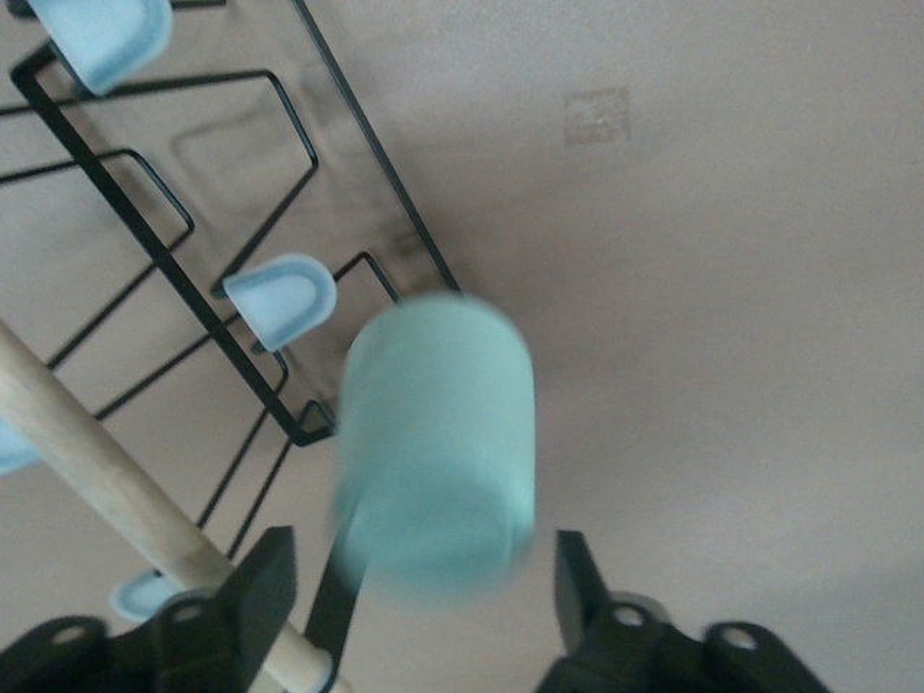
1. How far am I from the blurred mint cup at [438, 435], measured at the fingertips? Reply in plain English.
The distance from the fingertips to the blurred mint cup at [438, 435] is 1.4 inches.
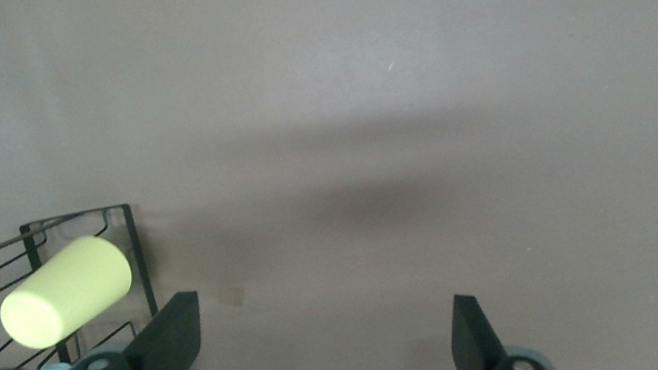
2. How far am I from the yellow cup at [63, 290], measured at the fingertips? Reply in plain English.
The distance from the fingertips to the yellow cup at [63, 290] is 12.9 inches.
